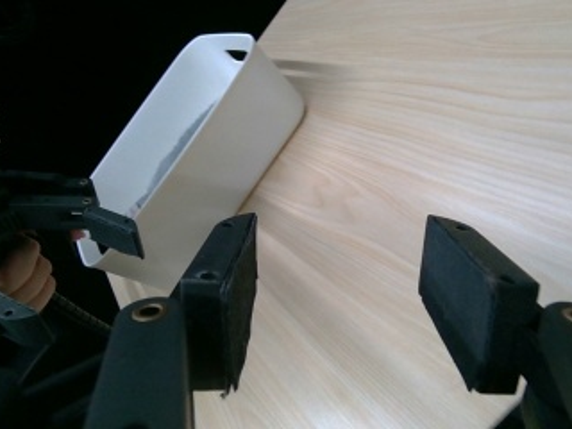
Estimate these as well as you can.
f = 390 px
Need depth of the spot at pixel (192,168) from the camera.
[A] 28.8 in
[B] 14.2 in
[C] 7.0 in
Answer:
B
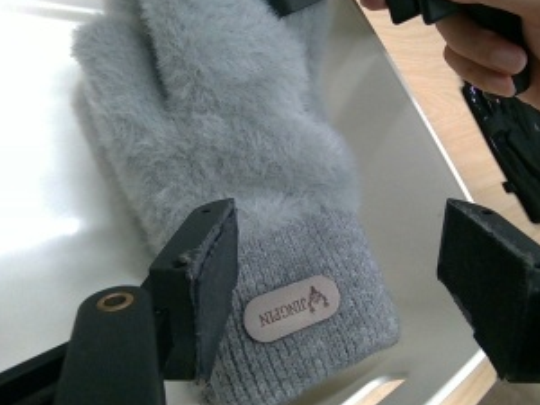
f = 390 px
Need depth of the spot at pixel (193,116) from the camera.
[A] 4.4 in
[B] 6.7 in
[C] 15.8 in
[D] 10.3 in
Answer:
B
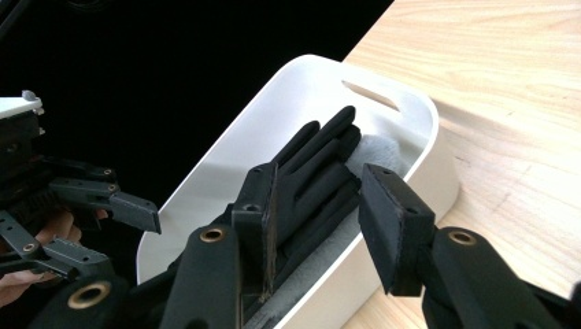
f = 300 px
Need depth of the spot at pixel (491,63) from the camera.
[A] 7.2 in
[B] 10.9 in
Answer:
B
